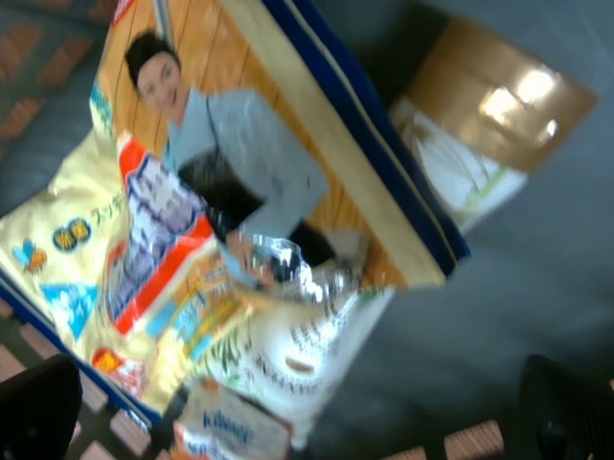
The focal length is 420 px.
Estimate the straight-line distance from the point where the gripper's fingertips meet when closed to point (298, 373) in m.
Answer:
0.079

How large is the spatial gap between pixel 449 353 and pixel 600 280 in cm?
7.1

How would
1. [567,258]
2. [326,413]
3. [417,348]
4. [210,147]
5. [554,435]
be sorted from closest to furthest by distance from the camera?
[554,435] < [210,147] < [567,258] < [417,348] < [326,413]

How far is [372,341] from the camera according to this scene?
210 mm

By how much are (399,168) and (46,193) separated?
0.178 metres

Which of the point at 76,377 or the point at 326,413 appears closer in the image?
the point at 76,377

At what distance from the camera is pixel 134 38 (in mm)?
120

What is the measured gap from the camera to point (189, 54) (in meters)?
0.113

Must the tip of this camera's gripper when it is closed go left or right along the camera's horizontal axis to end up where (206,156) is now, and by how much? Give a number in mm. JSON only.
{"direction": "left", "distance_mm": 23}

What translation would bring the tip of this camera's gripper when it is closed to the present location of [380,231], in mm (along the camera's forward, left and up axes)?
(19, -24, 33)

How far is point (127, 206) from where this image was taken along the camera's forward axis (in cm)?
15.4

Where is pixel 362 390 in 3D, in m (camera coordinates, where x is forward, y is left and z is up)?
(0.221, -0.029, -0.085)

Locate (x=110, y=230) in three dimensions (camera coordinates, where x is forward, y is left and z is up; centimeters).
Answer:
(19.1, 9.3, 0.0)

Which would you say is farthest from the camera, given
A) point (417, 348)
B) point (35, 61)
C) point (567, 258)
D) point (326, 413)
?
point (326, 413)

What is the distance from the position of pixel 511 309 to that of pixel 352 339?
0.256ft

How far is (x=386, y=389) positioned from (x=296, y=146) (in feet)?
0.511

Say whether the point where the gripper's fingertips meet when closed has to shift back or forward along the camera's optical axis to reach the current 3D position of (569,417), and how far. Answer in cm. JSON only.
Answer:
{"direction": "back", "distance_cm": 2.4}

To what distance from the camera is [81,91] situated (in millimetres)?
179

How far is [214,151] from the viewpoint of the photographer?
0.113 m

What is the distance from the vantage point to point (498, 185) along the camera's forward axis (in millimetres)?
121

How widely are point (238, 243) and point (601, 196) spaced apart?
0.142m

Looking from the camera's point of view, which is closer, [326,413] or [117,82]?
[117,82]

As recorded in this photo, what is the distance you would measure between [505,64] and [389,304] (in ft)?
0.394

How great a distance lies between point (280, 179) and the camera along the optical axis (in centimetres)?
11.2

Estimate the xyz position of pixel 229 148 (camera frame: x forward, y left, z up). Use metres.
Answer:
(0.113, 0.021, 0.022)

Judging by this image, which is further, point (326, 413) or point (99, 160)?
point (326, 413)

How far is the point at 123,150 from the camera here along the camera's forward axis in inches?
5.58
